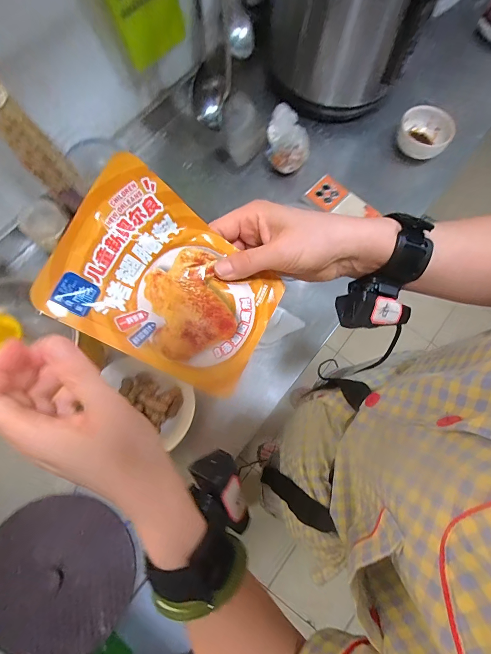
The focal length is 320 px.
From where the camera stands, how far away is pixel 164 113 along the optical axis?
0.693m

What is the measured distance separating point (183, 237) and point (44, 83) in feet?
1.534

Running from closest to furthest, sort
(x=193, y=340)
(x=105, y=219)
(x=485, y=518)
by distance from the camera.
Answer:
(x=485, y=518), (x=105, y=219), (x=193, y=340)

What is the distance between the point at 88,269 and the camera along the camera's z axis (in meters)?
0.219

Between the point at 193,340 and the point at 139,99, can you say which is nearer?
the point at 193,340

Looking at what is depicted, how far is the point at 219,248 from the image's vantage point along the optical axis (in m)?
0.261

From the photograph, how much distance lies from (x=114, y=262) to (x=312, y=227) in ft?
0.467

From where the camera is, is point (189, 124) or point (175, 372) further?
point (189, 124)

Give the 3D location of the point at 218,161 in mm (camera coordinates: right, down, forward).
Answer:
(-49, -305, 674)

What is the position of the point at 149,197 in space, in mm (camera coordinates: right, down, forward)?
(-62, -80, 227)

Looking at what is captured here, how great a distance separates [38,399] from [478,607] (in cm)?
27.2

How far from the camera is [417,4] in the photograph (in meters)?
0.573

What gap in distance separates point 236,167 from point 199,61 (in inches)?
6.50

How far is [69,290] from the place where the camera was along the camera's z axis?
215 millimetres

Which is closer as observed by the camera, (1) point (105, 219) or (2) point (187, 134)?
(1) point (105, 219)

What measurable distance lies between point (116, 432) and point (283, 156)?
59.0 centimetres

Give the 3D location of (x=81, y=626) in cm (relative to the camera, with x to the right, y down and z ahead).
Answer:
(-21.5, 39.5, 37.2)

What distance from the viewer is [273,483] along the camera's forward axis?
50.2 cm

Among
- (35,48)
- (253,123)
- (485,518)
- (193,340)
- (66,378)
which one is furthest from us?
(253,123)

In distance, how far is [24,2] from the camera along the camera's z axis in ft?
1.567

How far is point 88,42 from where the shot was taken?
0.547m

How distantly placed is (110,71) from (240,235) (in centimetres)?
49.8

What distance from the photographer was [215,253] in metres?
0.259
